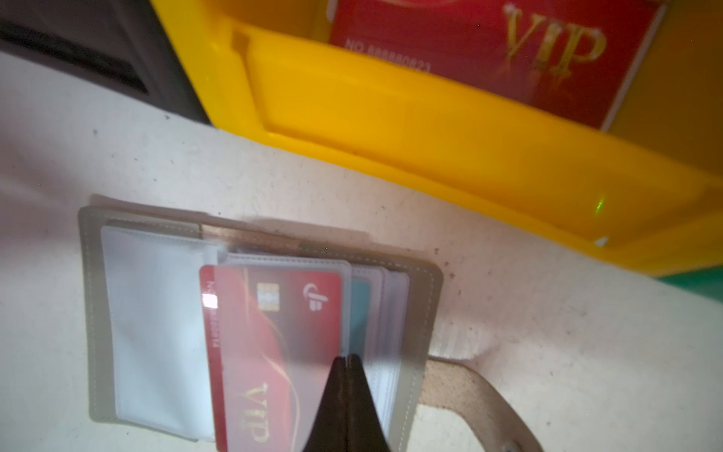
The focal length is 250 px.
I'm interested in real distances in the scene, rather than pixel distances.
- Euclidean distance pixel (234, 154) to pixel (295, 229): 4 cm
- dist pixel (362, 206) to pixel (84, 184): 12 cm
- pixel (84, 184) depth value: 11 cm
- distance from camera to pixel (171, 351): 12 cm
- pixel (362, 206) distance from lens: 10 cm
- pixel (234, 154) distance from lens: 10 cm
- camera-to-pixel (625, 422) distance: 10 cm
